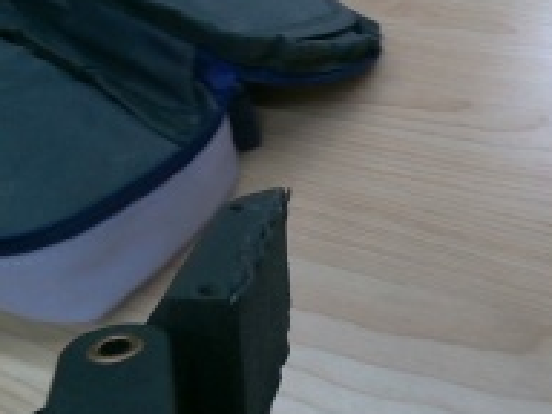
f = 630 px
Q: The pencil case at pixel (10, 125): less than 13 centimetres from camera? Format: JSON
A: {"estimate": false}
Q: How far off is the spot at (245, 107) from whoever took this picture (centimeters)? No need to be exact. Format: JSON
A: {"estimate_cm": 24}
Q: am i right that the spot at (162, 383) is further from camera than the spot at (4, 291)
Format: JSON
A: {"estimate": false}
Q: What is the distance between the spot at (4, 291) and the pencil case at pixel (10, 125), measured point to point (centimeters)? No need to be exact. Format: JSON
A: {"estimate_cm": 9}
